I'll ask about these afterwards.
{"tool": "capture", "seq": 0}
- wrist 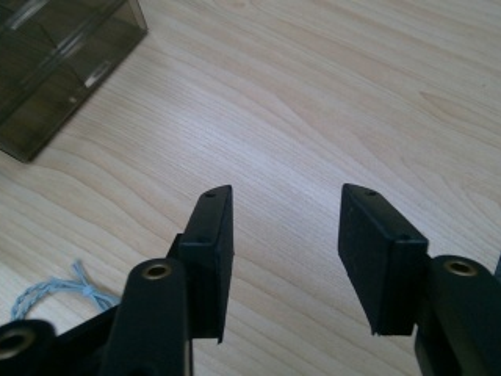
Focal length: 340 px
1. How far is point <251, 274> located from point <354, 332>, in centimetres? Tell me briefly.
That's roughly 6 cm.
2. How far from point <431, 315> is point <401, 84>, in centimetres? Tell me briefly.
Just about 21 cm.
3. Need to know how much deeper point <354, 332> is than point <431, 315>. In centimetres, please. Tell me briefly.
11 cm more distance.
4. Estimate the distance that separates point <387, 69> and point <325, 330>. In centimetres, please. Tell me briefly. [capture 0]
About 18 cm apart.
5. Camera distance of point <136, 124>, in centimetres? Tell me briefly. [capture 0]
Its depth is about 23 cm.
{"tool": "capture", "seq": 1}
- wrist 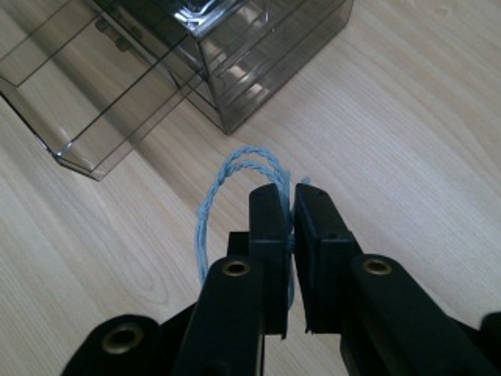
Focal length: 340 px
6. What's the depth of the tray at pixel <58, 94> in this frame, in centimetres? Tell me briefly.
The camera is 27 cm from the tray at pixel <58, 94>.
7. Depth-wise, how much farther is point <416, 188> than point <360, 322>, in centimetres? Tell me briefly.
Point <416, 188> sits 17 cm further back.
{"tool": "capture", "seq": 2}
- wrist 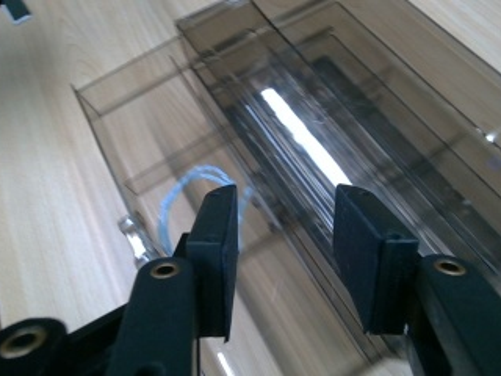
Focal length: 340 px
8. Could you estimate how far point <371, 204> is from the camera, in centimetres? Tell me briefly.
Roughly 8 cm from the viewpoint.
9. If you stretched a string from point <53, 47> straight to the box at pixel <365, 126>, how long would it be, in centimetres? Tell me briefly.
Approximately 35 cm.
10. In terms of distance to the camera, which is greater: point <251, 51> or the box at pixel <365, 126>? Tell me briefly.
Point <251, 51> is farther.
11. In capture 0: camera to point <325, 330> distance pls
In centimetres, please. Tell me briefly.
About 18 cm.
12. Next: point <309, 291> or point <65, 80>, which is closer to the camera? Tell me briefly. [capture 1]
It looks like point <309, 291> is nearer.
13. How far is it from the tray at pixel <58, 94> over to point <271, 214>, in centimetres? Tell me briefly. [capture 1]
Around 25 cm.
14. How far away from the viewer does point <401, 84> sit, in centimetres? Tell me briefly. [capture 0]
It's 24 cm away.
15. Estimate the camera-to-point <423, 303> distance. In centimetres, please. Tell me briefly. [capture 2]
6 cm.
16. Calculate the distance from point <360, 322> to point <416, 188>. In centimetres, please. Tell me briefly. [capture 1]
approx 19 cm
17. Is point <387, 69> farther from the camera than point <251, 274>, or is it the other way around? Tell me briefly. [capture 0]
The farther one is point <387, 69>.
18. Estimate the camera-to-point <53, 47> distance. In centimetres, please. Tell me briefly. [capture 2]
38 cm from the camera.
